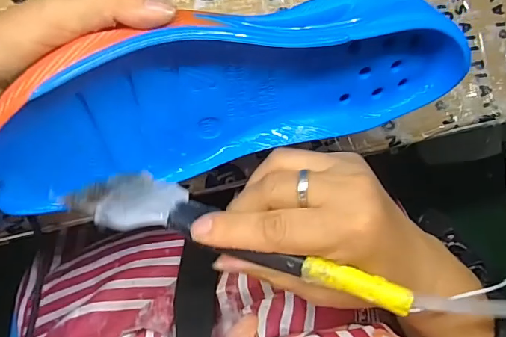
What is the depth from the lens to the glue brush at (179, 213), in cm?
21.3
